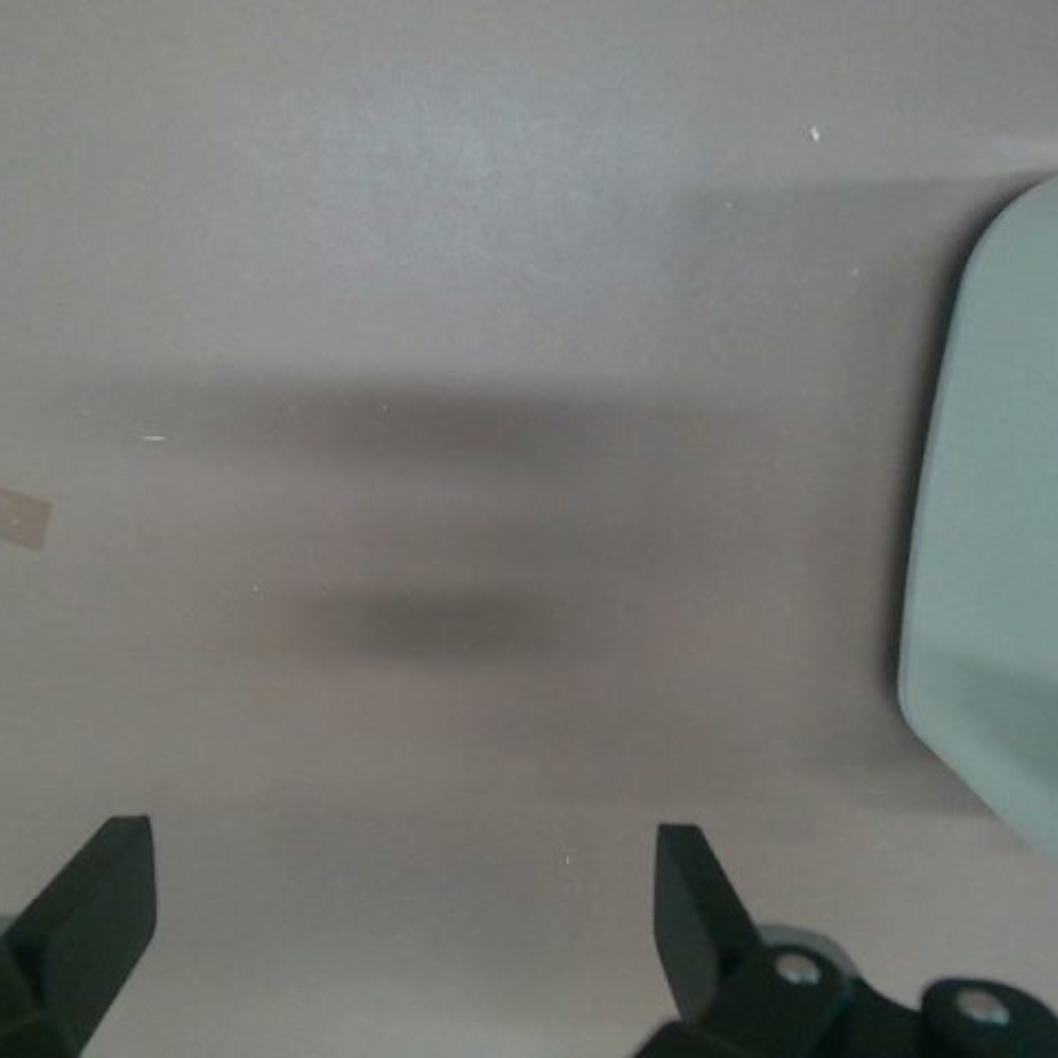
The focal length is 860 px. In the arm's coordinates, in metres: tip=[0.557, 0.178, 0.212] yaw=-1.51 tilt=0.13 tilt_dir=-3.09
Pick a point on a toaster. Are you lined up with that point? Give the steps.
Toaster: pixel (1056, 640)
Going straight down, the gripper lands at: (439, 547)
Error right in the picture: about 0.199 m
Error up in the picture: about -0.004 m
Picture right, in the arm's axes = (cos(yaw), sin(yaw)) = (cos(-1.51), sin(-1.51)) = (0.061, -0.998)
Picture up, in the arm's axes = (-sin(yaw), cos(yaw)) = (0.998, 0.061)
Move = error right * picture right + error up * picture up = 0.199 * (0.061, -0.998) + (-0.004) * (0.998, 0.061) = (0.008, -0.199) m
New position = tip + move = (0.557, 0.178) + (0.008, -0.199) = (0.565, -0.021) m
Distance to move = sqrt(0.008^2 + (-0.199)^2) = 0.199 m
Lined up (within 0.02 m)? 0.199 >= 0.02, so no
